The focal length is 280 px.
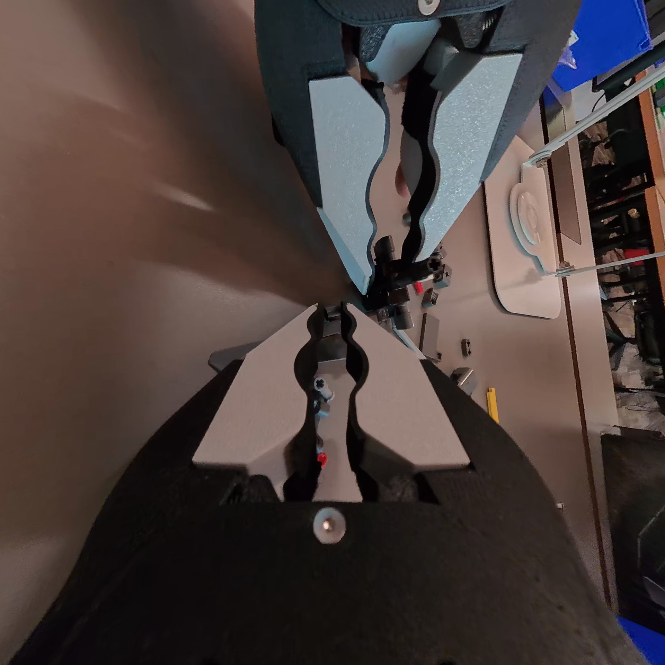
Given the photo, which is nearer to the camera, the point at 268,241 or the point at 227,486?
the point at 227,486

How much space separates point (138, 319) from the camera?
11.2 cm

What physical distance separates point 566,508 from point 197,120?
0.476 metres

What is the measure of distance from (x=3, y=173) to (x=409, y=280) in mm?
162

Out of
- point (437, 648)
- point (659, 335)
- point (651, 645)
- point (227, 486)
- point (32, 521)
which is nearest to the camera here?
point (437, 648)

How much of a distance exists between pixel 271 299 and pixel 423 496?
0.368 ft

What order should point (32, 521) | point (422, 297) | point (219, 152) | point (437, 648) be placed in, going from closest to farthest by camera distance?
1. point (437, 648)
2. point (32, 521)
3. point (219, 152)
4. point (422, 297)

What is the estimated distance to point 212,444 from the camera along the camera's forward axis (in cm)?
6.7

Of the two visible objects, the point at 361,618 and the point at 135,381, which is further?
the point at 135,381

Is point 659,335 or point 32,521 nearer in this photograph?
point 32,521

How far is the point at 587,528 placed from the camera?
0.338m

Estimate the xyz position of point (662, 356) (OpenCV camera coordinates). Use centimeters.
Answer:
(157.5, 11.5, 133.1)

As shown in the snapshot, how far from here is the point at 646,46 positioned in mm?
422

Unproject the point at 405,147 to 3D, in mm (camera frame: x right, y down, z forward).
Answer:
(38, -96, 145)

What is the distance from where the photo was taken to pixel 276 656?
37 millimetres

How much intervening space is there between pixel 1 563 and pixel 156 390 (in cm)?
6.2

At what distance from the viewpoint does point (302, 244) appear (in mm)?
159

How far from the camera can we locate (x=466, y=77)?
9.0 cm

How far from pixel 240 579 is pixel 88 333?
104mm

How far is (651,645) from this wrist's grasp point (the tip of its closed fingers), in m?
0.525

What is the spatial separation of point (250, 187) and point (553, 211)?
474 millimetres

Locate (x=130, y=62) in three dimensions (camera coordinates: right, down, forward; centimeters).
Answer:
(-8.7, -11.6, 12.0)

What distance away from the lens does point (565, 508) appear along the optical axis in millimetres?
312

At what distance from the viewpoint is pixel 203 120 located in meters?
0.136

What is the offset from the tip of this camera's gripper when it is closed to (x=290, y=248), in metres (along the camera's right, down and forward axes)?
(-0.024, -0.032, 0.002)

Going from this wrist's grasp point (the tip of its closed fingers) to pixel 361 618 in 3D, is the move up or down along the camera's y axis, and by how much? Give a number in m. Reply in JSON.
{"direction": "down", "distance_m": 0.055}

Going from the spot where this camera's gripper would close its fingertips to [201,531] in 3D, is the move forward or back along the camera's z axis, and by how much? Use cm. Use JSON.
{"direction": "back", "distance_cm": 10.4}
